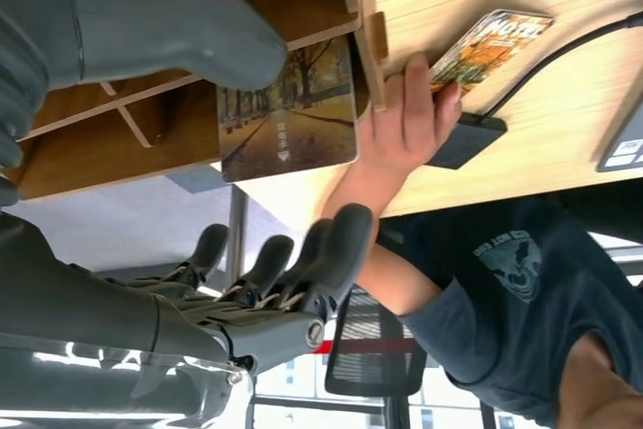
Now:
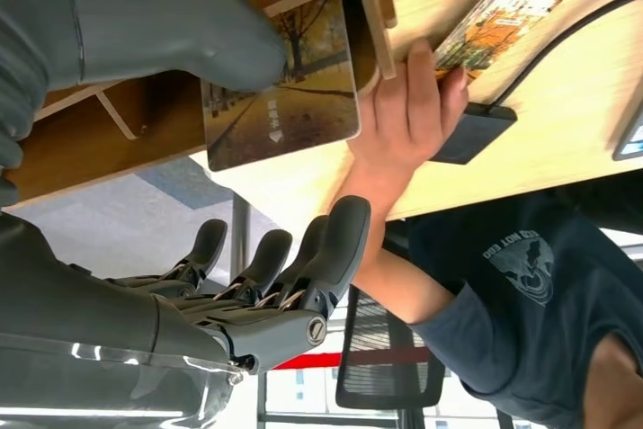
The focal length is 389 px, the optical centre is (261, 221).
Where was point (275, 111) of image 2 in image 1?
[284, 133]
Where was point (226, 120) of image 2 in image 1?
[239, 137]
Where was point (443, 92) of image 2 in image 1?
[438, 104]
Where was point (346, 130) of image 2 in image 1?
[346, 156]
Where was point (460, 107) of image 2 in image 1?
[454, 118]
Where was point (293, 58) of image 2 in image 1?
[302, 87]
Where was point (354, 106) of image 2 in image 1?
[354, 133]
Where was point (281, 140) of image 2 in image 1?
[288, 160]
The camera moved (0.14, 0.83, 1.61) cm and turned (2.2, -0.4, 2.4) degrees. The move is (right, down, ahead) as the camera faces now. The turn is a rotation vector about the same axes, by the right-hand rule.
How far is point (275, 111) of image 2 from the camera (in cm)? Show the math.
Same point in image 1: (284, 133)
Lens distortion: small
Without the rotation = (284, 133) rotated by (-2.2, 0.4, -2.4) degrees = (283, 148)
Disparity in y = 148 - 111 = 37 px
Pixels from centre = 148 - 221 = -73 px
Depth = (focal length · move down - pixels from centre · move ahead) / disparity = (389 · 0.83 - (-73) · 1.61) / 37 = (322.87 - (-117.53)) / 37 = 440.4 / 37 = 11.9 cm
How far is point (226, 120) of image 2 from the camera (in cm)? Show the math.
Same point in image 1: (239, 137)
Lens distortion: small
Without the rotation = (239, 137) rotated by (-2.2, 0.4, -2.4) degrees = (239, 153)
Disparity in y = 153 - 120 = 33 px
Pixels from centre = 153 - 221 = -68 px
Depth = (focal length · move down - pixels from centre · move ahead) / disparity = (389 · 0.83 - (-68) · 1.61) / 33 = (322.87 - (-109.48)) / 33 = 432.35 / 33 = 13.1 cm
